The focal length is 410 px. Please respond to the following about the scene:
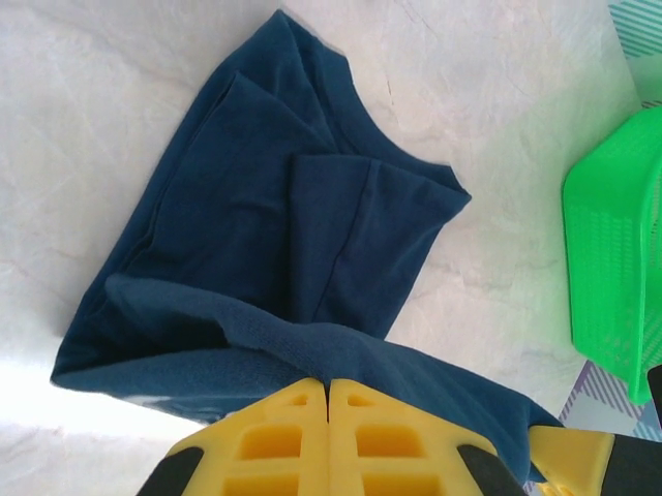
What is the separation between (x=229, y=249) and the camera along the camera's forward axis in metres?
0.256

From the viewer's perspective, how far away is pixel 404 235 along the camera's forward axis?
33.4 centimetres

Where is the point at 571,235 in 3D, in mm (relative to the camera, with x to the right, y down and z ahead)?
(298, -17, 487)

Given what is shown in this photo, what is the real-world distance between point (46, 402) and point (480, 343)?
40.4 centimetres

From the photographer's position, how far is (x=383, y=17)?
281 mm

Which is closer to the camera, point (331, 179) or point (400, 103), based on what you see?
point (331, 179)

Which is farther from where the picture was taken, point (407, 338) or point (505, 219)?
point (505, 219)

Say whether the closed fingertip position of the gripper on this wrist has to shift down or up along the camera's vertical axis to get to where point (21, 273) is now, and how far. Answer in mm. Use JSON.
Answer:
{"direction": "up", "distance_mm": 23}

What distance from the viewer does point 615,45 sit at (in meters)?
0.461

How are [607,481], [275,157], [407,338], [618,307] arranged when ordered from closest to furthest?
[607,481]
[275,157]
[407,338]
[618,307]

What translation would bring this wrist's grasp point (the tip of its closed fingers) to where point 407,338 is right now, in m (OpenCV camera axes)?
(0.076, 0.048, 0.288)

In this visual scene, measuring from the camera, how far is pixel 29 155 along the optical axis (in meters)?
0.192

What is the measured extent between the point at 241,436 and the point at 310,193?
0.723 feet

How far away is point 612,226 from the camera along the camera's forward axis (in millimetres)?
421

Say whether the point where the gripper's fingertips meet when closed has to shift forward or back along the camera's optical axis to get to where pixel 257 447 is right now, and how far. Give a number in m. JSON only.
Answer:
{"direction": "back", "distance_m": 0.021}

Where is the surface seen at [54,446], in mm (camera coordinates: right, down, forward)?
(-155, 113, 230)

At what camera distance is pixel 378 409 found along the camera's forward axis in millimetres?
75

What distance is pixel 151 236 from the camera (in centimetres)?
23.0

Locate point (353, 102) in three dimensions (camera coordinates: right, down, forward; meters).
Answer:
(0.020, -0.102, 0.281)

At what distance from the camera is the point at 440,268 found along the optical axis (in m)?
0.382

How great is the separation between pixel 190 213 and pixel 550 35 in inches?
15.07

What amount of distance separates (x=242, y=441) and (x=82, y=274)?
0.621ft

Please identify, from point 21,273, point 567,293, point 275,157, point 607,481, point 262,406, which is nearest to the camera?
point 262,406

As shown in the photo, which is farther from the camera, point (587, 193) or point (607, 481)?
point (587, 193)

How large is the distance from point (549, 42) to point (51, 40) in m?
0.417

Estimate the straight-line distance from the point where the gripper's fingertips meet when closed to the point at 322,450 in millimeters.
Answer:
30

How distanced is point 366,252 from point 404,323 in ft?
0.313
